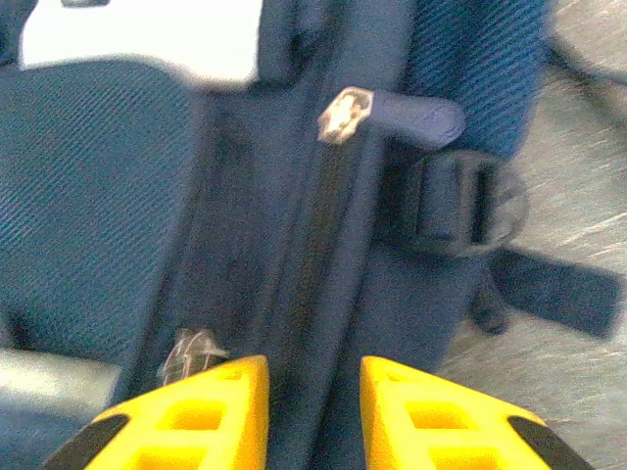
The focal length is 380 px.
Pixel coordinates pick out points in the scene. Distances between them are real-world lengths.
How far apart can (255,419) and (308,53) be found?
10.9 centimetres

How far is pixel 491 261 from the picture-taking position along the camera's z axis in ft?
0.522

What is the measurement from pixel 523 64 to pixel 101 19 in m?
0.150

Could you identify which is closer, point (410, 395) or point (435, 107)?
point (410, 395)

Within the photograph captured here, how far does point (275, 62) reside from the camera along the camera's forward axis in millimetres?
126

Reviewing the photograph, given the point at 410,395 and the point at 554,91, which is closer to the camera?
the point at 410,395

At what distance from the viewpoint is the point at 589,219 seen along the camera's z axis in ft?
0.493

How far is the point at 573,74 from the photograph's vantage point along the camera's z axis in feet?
0.538

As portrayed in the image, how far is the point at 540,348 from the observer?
147 millimetres

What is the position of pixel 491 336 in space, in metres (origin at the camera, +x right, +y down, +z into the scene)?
(0.071, 0.043, 0.155)

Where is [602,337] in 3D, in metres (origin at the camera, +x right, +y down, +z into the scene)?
(0.105, 0.039, 0.140)

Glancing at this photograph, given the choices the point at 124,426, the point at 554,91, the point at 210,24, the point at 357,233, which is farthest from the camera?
the point at 554,91

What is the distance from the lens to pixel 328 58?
0.402 feet

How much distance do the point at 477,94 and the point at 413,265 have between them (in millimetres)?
55

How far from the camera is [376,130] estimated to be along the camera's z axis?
10.7 centimetres

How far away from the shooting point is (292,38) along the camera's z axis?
12.5cm

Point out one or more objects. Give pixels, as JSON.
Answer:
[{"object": "zipper", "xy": [323, 225]}]

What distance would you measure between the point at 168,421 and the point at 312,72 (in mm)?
106
